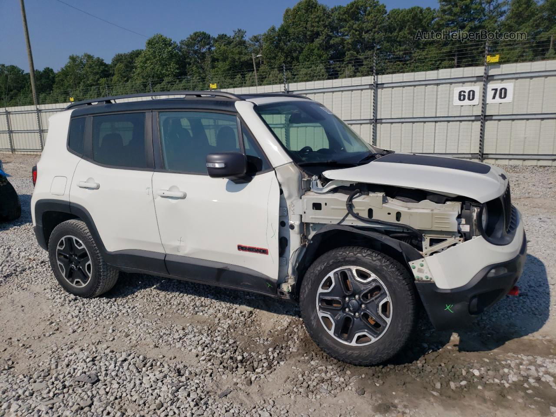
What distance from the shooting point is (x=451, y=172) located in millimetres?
3258

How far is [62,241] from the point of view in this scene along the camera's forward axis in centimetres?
465

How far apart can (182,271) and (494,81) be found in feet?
38.9

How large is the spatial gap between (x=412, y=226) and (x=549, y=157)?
38.3ft

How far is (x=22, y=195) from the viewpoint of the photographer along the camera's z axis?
10773 mm

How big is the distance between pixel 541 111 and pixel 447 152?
8.57ft

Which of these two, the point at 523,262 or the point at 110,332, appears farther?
the point at 110,332

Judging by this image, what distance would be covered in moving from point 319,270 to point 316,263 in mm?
60

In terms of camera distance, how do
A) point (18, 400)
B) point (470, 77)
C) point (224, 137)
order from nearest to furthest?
point (18, 400)
point (224, 137)
point (470, 77)

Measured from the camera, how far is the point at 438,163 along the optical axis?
11.7 ft

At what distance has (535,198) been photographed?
8922 mm

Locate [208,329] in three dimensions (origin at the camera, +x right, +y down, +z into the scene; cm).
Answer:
(-61, 106, 401)

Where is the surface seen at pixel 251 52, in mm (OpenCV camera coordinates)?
(-3906, -23145, 67938)

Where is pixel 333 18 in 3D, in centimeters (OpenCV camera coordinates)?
(782, -2684, 6456)

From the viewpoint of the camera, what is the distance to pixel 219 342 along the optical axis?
3.79 meters

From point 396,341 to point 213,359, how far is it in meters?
1.41

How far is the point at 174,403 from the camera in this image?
301 centimetres

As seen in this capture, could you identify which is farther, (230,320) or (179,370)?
(230,320)

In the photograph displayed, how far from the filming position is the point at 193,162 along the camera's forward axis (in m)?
3.84

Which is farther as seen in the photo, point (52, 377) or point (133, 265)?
point (133, 265)

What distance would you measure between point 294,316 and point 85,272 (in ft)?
7.06

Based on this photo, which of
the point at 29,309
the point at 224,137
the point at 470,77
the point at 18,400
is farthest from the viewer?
the point at 470,77

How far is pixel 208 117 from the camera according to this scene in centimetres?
384
